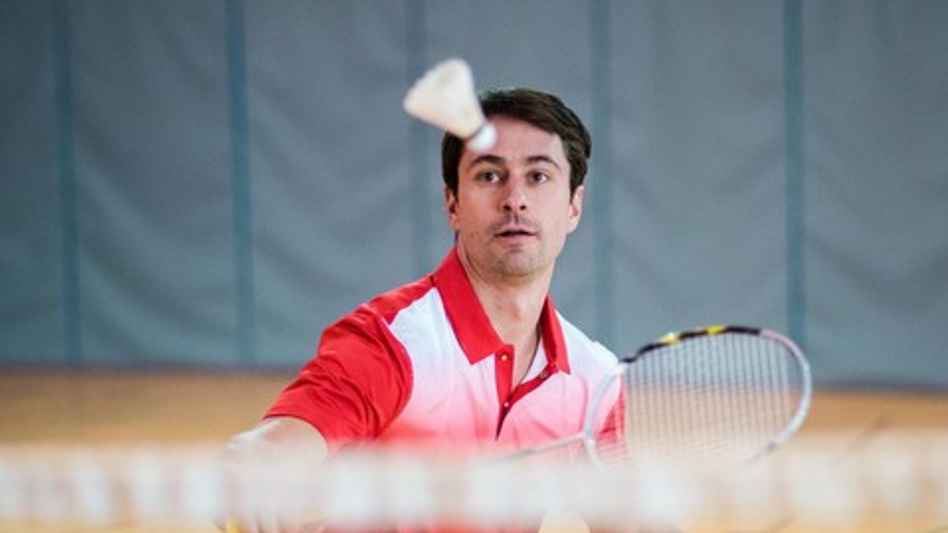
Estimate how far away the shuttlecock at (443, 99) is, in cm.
445.7
